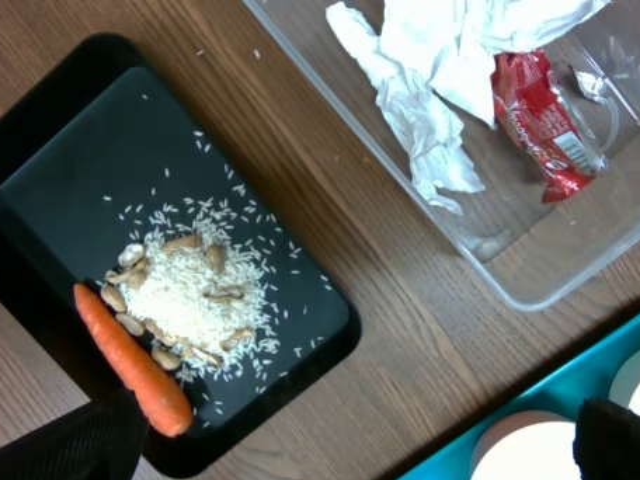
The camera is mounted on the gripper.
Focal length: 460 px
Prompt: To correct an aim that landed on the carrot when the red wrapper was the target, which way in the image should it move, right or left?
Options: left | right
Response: right

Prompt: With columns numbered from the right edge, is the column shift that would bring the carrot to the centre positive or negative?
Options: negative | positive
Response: negative

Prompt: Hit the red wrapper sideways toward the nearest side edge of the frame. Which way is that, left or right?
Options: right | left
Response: right

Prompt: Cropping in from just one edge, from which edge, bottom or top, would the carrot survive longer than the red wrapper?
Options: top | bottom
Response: top

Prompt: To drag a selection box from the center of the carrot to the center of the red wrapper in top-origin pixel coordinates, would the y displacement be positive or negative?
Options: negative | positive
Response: negative

